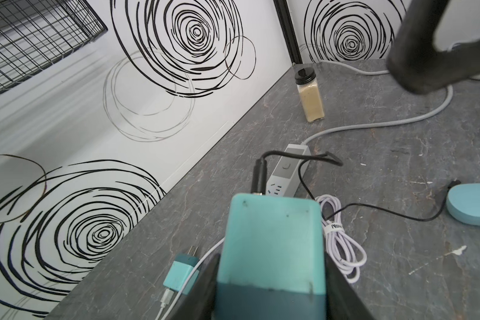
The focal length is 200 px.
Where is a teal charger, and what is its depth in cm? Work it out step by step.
Position in the image: (271, 279)
Endpoints: (221, 256), (323, 256)
Size in the image = 323 - 221 = 102 px
Actual size ≈ 3.8 cm
Distance from the camera = focal length · actual size / size in the image = 200 · 3.8 / 102 = 7.5 cm
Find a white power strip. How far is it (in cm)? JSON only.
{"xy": [283, 182], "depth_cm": 33.7}
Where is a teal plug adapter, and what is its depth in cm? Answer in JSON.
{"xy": [186, 261], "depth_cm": 31.3}
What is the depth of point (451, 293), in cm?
19.8
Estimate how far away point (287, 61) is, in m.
0.75
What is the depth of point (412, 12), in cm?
8.1
